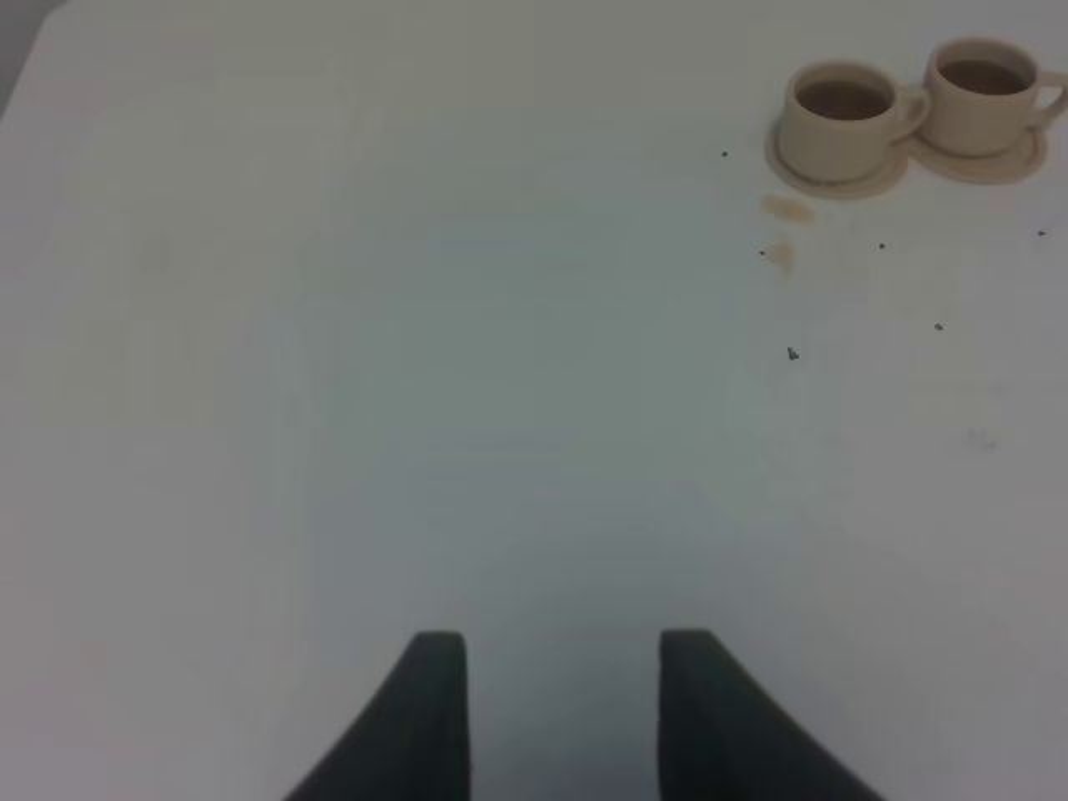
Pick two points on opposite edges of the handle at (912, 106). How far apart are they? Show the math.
Real span ≈ 2.3 cm
Edge pixels: (911, 133), (914, 85)
Span in the image = √((914 − 911)² + (133 − 85)²) = 48 px
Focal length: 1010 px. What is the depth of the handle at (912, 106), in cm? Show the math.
Distance = focal length × real span / span in the image = 1010 × 2.3 / 48 = 48.4 cm
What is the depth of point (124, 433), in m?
0.438
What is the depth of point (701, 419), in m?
0.429
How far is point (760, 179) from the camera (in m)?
0.519
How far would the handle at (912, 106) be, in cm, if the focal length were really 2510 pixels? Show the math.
Distance = focal length × real span / span in the image = 2510 × 2.3 / 48 = 120.3 cm
